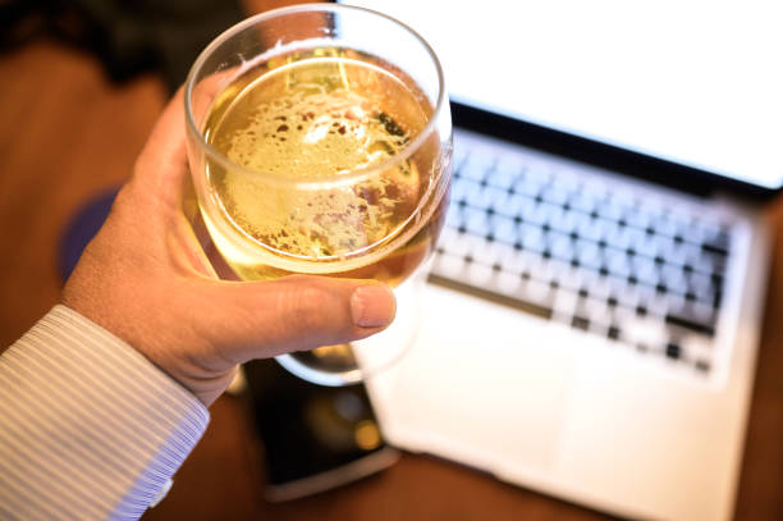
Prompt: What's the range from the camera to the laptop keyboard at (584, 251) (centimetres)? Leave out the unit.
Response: 61.1

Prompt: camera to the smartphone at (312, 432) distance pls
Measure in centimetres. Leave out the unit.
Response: 54.7

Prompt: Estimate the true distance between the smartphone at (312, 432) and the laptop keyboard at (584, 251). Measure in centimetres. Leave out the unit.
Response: 23.5

